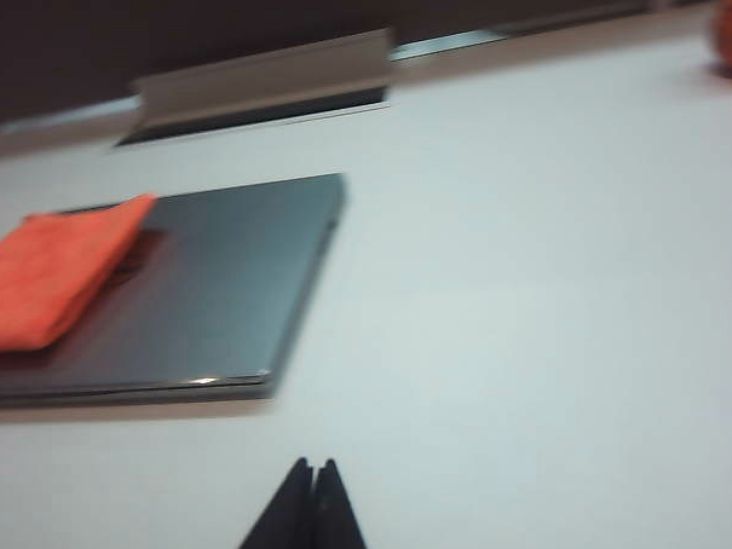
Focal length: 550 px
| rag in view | Y. |
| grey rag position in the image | Grey rag not visible. |
